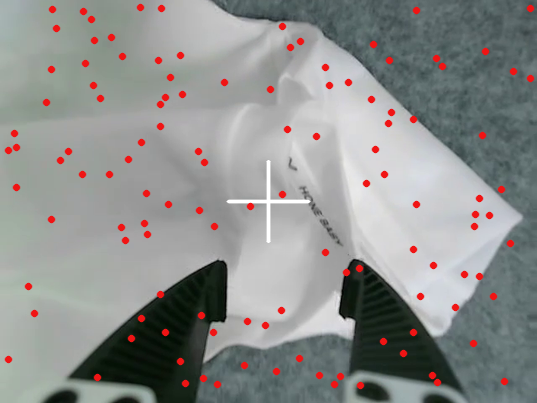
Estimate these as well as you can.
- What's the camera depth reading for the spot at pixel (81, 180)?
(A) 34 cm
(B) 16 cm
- B
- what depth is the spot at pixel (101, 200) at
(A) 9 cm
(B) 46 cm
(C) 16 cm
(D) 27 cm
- C
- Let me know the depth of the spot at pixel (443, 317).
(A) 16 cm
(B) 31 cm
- A
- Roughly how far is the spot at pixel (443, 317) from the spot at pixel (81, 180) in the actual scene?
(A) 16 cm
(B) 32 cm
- A
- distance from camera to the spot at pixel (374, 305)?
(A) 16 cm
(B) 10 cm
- B
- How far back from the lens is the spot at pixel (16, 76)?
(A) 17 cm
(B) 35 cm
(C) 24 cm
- A
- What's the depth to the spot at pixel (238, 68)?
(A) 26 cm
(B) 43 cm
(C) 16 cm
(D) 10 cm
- C
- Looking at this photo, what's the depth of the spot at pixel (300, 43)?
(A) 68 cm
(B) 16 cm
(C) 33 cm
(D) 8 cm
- B
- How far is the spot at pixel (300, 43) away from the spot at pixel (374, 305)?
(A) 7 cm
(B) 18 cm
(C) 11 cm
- C
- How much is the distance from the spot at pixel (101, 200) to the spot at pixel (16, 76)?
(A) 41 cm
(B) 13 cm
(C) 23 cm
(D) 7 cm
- D
